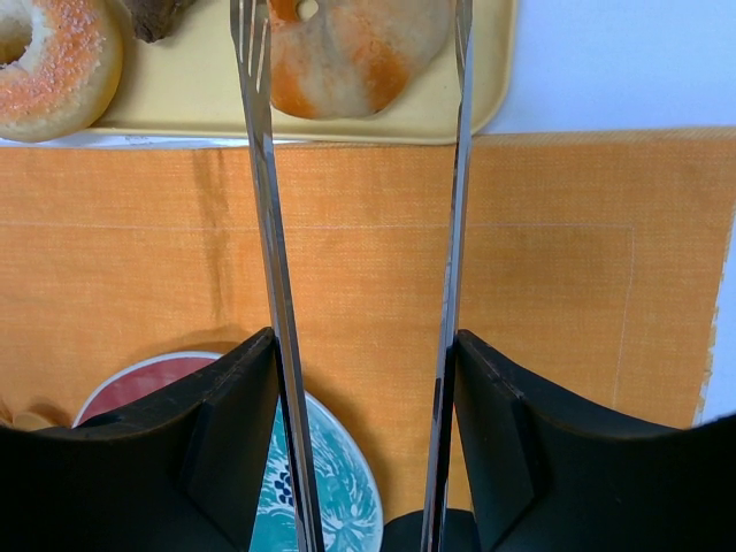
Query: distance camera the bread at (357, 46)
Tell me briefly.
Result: The bread at (357, 46) sits about 206 millimetres away.
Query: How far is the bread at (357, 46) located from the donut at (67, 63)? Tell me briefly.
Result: Straight line: 153 millimetres.
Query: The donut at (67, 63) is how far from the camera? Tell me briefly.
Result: Around 232 millimetres.
